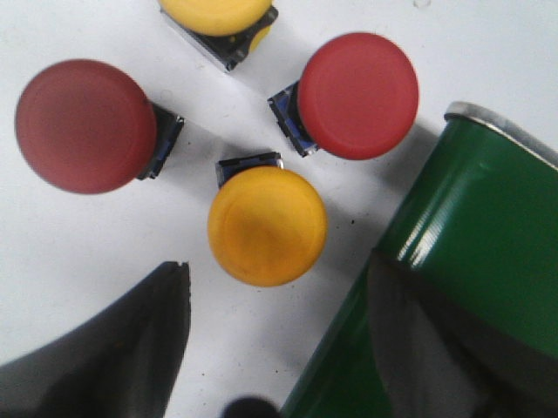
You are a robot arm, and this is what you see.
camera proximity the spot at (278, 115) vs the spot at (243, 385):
spot at (278, 115)
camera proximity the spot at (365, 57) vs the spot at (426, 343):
spot at (426, 343)
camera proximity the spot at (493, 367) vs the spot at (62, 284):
spot at (493, 367)
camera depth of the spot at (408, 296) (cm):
10.0
